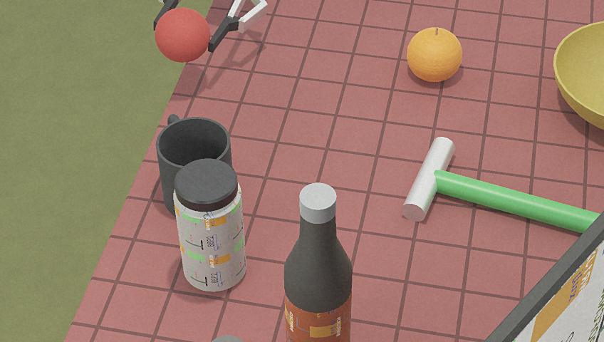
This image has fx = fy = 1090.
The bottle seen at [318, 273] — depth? 92.2 centimetres
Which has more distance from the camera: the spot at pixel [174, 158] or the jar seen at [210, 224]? the spot at pixel [174, 158]
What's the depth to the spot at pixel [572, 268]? 55.2 centimetres
